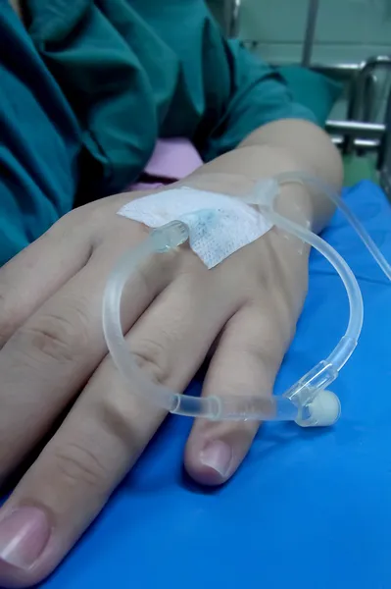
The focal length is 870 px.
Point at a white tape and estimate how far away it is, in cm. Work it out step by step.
Pixel: (202, 220)
Endpoints: (125, 204), (263, 234)
Apparent size = sqrt((263 - 125)^2 + (234 - 204)^2) = 141 px
Physical size: about 4.7 cm
Distance from the camera = focal length * physical size / apparent size = 870 * 4.7 / 141 = 29.0 cm
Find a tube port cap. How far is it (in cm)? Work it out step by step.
Pixel: (322, 410)
Endpoints: (302, 426), (337, 397)
Apparent size = sqrt((337 - 302)^2 + (426 - 397)^2) = 45 px
Physical size: about 1.3 cm
Distance from the camera = focal length * physical size / apparent size = 870 * 1.3 / 45 = 25.1 cm
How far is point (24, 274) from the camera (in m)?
0.277
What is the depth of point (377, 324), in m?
0.298
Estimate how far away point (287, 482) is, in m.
0.238
